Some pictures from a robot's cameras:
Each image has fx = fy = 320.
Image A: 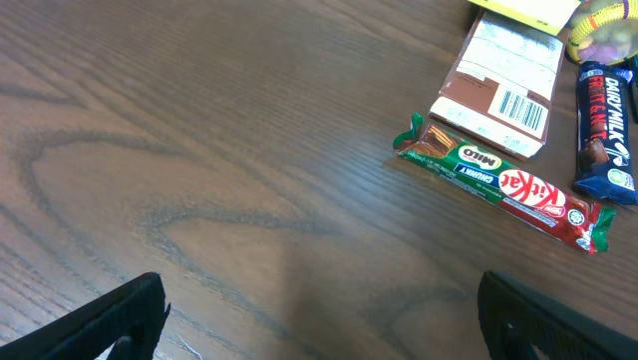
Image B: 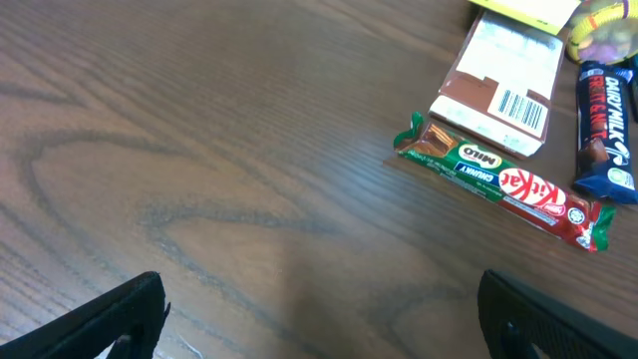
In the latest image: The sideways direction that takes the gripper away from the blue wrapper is left.
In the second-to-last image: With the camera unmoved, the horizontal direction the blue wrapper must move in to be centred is left.
